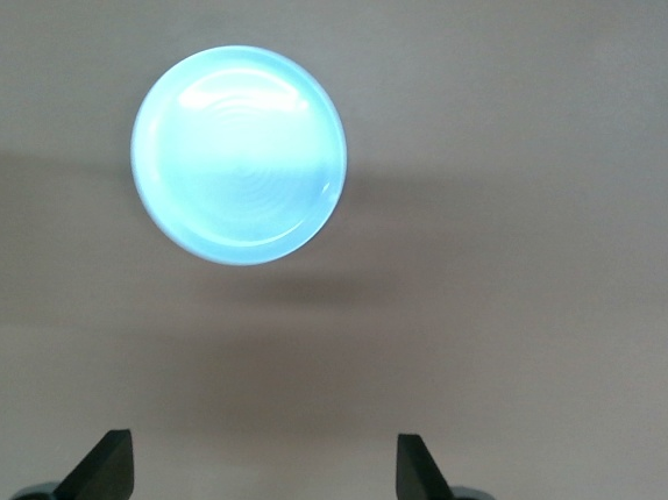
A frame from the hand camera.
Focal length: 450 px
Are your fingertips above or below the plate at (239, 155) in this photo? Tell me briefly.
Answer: In the photo, the fingertips are below the plate at (239, 155).
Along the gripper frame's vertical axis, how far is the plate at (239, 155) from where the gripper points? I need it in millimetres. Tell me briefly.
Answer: 144 millimetres up in the tool frame.
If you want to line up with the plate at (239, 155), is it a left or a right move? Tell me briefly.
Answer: My answer: left.
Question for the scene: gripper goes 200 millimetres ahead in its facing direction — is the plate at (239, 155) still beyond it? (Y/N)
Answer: Y
